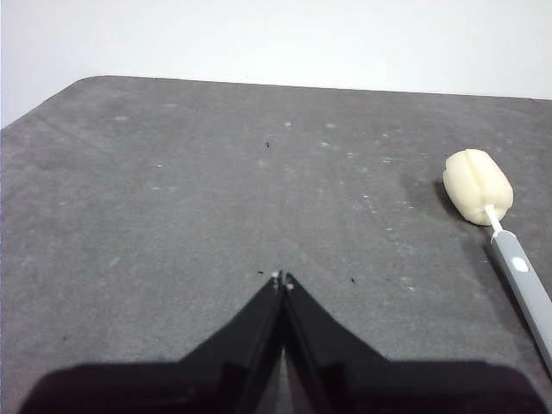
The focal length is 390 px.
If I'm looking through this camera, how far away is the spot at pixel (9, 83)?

72.9 cm

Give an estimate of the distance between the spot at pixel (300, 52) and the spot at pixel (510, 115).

37.5 cm

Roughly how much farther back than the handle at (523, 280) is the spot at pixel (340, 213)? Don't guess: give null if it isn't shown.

9.4 cm

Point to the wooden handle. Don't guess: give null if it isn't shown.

null

